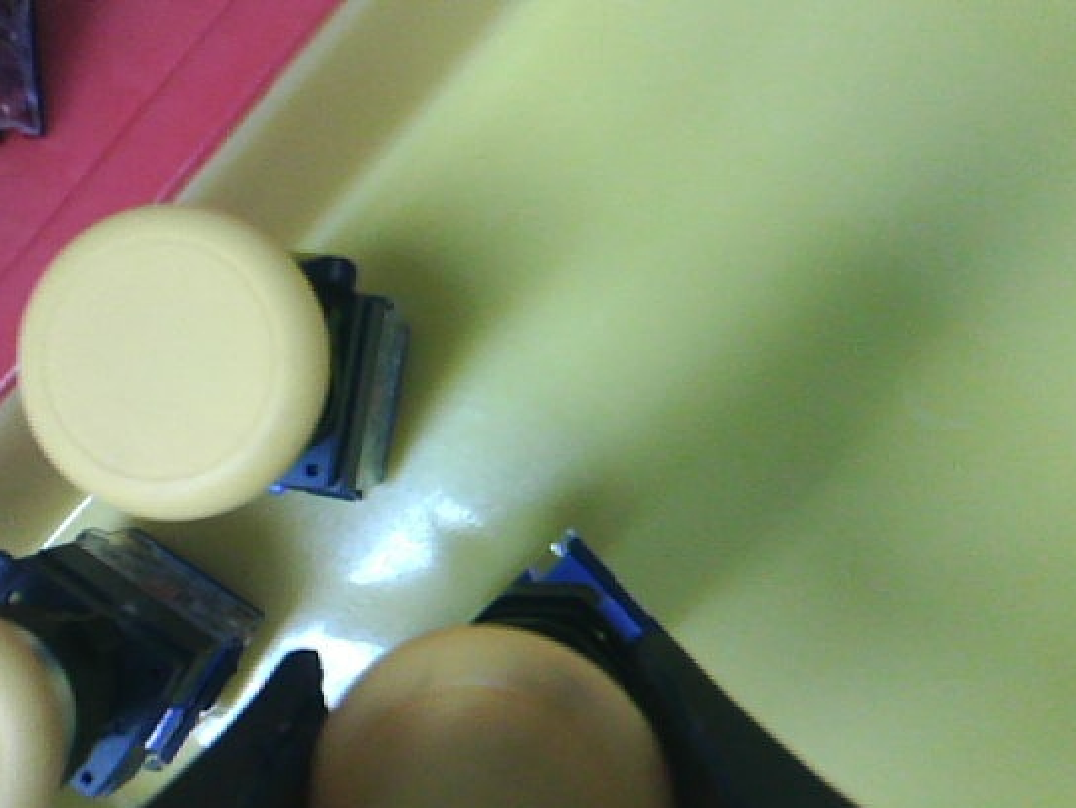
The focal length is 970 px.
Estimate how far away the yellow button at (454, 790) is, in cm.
9.0
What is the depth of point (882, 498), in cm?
17.9
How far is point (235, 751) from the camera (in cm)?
8.9
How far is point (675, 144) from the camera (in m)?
0.183
